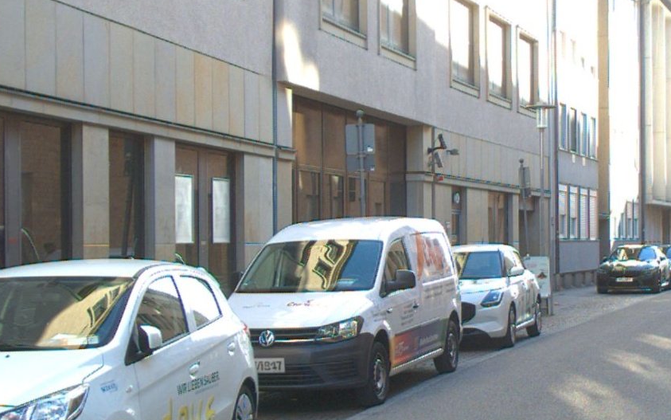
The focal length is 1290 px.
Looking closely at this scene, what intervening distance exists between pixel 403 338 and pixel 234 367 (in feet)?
13.7

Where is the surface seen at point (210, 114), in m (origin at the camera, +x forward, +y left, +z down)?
(17.56, 1.68, -1.23)

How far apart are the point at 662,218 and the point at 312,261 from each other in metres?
48.2

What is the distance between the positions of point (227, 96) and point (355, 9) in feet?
21.0

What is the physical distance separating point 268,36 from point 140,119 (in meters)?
4.92

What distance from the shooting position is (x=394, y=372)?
12958mm

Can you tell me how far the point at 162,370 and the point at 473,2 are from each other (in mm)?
24519

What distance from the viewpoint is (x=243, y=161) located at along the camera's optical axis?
19.0 m

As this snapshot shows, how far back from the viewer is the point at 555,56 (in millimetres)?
38853

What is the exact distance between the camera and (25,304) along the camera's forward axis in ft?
30.2

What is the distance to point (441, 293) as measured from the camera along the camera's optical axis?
48.5 ft

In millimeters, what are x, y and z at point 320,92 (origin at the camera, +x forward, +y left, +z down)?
(21748, 245, -1887)

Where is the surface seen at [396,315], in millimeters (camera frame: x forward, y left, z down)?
(12981, -619, 1021)

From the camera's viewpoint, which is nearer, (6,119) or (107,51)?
(6,119)

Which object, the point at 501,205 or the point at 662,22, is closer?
the point at 501,205

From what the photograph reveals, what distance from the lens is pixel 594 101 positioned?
44.3 meters

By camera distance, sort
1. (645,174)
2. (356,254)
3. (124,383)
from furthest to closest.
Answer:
(645,174) > (356,254) > (124,383)

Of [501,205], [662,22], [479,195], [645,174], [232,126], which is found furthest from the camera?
[662,22]

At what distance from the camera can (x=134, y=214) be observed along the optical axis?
1554 centimetres

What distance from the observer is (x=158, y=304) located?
8890 mm

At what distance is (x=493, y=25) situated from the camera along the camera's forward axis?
33245 millimetres

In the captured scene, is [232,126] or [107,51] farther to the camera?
[232,126]

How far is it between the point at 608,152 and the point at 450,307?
33785mm
